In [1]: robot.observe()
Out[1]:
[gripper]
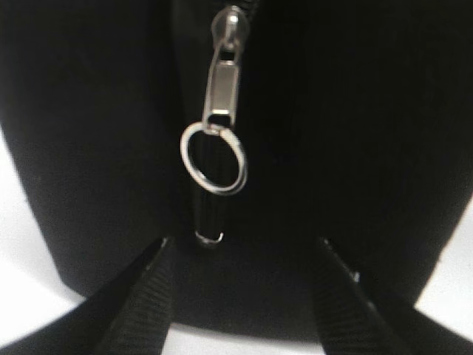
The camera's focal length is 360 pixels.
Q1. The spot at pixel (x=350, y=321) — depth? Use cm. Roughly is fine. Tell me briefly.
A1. About 8 centimetres from the camera.

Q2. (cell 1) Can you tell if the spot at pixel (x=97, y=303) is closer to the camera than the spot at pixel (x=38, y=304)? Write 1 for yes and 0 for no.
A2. 1

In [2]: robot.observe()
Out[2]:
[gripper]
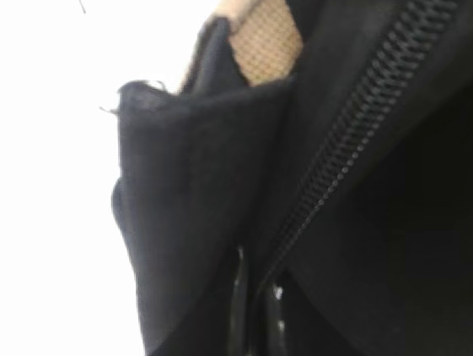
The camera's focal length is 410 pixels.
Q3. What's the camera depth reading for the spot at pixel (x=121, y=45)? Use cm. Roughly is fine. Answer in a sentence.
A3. I'd say 40 centimetres.

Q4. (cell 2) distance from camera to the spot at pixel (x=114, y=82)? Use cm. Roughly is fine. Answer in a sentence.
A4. I'd say 37 centimetres.

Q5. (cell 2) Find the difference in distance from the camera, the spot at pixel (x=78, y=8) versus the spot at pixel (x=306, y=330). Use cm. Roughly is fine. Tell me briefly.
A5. Looks like 36 centimetres.

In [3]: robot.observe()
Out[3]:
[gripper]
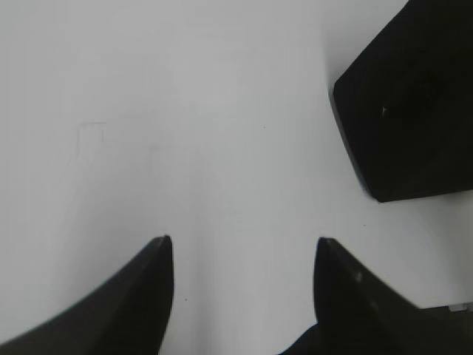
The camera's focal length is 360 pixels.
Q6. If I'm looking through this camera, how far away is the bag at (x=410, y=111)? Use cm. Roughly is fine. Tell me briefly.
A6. 32 centimetres, roughly.

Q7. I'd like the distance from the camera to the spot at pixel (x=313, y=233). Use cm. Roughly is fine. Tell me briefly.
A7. 38 centimetres, roughly.

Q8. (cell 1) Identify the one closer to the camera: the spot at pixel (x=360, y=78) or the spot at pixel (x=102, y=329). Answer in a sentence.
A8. The closer one is the spot at pixel (x=102, y=329).

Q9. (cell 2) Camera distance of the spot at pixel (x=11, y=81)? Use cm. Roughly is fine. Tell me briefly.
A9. 39 centimetres, roughly.

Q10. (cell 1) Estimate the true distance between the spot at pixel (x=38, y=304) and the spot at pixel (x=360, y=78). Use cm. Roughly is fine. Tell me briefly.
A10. 17 centimetres or so.

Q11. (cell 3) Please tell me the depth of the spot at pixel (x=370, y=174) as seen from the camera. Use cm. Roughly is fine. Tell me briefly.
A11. About 39 centimetres from the camera.

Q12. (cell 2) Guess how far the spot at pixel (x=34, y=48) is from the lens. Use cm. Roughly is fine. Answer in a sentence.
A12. The camera is 41 centimetres from the spot at pixel (x=34, y=48).

